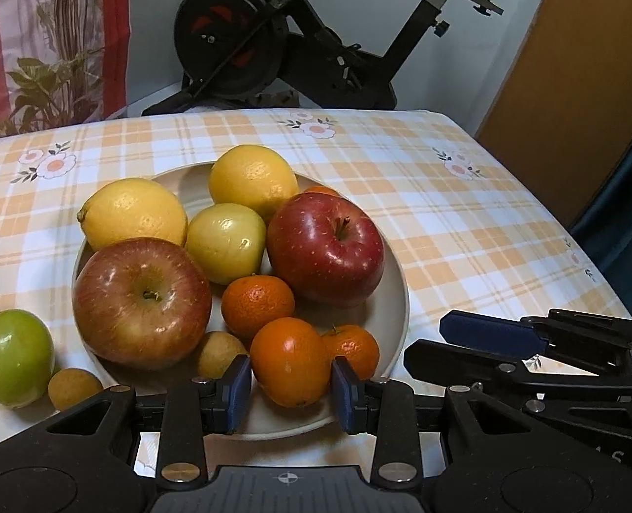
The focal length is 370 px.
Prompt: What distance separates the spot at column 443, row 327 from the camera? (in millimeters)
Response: about 191mm

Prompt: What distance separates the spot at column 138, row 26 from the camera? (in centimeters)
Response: about 100.4cm

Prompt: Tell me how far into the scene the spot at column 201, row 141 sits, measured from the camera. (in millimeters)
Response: about 319mm

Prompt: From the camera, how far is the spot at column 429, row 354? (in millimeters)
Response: about 150mm

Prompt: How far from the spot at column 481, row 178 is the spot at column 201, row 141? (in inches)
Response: about 12.6in

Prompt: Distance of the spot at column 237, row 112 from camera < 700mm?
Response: yes

